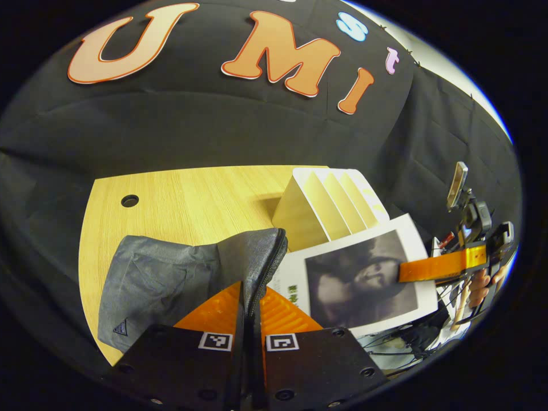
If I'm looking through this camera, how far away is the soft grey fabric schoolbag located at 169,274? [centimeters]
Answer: 30.3 centimeters.
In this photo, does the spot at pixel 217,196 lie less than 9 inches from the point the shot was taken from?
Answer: No.
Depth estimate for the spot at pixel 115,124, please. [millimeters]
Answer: 320 millimeters.
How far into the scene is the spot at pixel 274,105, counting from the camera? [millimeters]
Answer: 551 millimeters.
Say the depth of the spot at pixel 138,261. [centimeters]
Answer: 28.7 centimeters.
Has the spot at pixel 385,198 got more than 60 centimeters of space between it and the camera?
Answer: Yes.
